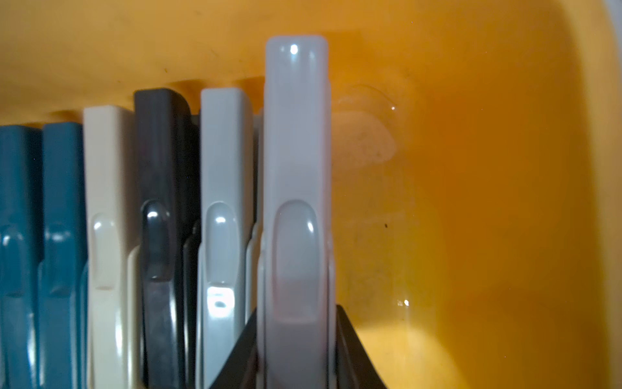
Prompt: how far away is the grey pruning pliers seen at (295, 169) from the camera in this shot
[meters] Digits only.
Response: 0.07

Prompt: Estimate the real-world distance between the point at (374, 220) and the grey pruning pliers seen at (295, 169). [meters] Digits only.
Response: 0.07

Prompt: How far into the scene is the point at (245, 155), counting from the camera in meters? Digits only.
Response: 0.10

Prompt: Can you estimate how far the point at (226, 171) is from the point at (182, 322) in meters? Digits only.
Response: 0.07

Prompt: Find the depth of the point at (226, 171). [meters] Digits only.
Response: 0.10

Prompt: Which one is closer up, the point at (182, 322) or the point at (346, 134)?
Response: point at (182, 322)

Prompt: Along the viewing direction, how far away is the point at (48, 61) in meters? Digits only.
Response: 0.10

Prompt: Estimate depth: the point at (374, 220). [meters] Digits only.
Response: 0.13

